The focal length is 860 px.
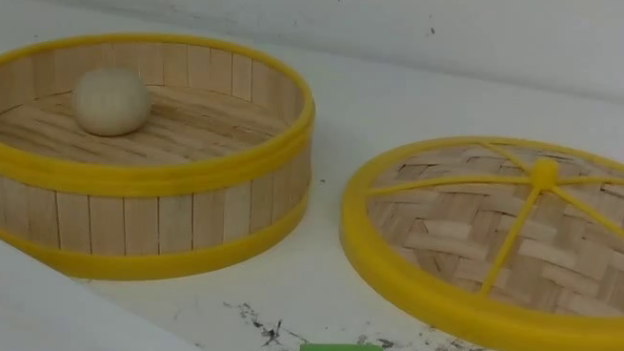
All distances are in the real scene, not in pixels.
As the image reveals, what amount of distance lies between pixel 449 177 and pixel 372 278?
8.8cm

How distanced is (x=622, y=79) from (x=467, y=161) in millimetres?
248

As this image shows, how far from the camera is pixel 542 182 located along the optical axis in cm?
49.5

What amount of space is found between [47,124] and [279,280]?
0.198 m

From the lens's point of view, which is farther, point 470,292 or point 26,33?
point 26,33

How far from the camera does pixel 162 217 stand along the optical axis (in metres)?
0.445

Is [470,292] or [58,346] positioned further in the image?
[470,292]

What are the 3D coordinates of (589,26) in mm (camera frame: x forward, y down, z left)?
(715, -117, -216)

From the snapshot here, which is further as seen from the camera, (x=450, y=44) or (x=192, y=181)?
(x=450, y=44)

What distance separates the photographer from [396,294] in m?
0.453

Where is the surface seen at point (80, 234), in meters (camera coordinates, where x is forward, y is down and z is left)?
(0.445, 0.031, 0.122)

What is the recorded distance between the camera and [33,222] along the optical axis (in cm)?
44.9

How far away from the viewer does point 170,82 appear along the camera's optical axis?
24.32 inches

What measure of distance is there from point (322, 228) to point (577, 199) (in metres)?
0.143

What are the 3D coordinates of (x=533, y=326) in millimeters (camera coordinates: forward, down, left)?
(422, 72, -105)

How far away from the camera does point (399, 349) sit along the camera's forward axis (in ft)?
1.392

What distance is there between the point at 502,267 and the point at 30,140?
0.958ft

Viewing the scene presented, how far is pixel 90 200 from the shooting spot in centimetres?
43.4

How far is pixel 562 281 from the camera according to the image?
0.443 meters

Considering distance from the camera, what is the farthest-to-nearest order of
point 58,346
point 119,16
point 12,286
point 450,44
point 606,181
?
point 119,16
point 450,44
point 606,181
point 12,286
point 58,346

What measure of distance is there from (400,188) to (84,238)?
0.189 m

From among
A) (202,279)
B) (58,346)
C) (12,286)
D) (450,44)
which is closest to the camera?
(58,346)

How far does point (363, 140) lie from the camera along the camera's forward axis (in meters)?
0.638
